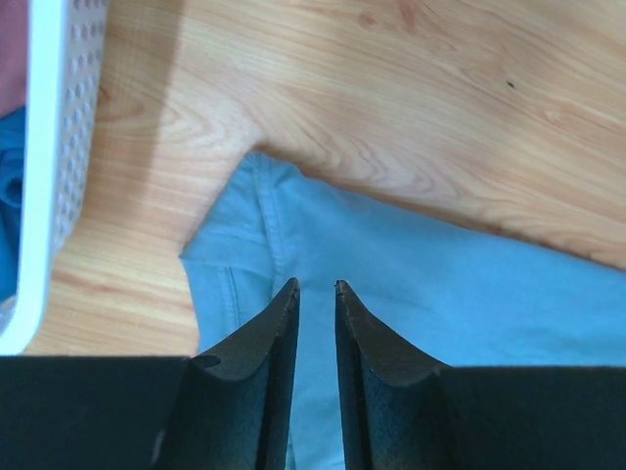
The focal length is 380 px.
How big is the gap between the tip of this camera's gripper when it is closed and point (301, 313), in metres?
0.120

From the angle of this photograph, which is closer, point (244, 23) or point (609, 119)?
point (244, 23)

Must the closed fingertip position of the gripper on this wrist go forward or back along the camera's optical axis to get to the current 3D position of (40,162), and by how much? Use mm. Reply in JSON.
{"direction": "back", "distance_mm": 20}

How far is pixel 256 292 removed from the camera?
253mm

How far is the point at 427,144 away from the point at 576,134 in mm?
87

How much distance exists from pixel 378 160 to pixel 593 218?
14.8 cm

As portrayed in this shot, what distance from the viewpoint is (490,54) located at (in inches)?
7.70

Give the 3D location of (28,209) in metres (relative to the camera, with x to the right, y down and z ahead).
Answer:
(-0.105, -0.010, 0.136)

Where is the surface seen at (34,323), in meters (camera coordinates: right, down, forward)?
(-0.119, 0.036, 0.158)

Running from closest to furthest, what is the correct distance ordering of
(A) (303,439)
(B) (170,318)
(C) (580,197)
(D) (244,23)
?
1. (D) (244,23)
2. (C) (580,197)
3. (B) (170,318)
4. (A) (303,439)

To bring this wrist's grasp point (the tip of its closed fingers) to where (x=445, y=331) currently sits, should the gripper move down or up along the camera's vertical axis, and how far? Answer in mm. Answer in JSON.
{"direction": "down", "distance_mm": 47}

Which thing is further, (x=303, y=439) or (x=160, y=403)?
(x=303, y=439)

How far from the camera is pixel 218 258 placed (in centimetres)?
23.9

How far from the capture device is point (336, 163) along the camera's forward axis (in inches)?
8.62

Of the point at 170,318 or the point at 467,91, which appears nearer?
the point at 467,91

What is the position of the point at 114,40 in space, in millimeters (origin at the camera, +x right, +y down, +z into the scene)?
(-101, -97, 185)

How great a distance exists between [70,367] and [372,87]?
0.197 metres

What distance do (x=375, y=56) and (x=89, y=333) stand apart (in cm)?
26.1

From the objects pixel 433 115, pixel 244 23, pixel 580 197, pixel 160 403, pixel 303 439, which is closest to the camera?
pixel 160 403

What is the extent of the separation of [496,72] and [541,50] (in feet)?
0.079

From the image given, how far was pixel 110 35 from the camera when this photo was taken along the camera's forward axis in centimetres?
18.4

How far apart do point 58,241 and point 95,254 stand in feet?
0.204

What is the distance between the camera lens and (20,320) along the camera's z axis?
15.6 cm

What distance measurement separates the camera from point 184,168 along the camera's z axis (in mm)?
217

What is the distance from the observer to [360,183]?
225 mm

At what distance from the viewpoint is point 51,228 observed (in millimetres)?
142

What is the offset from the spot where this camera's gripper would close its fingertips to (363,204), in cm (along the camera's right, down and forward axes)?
(2.7, -4.0, 7.8)
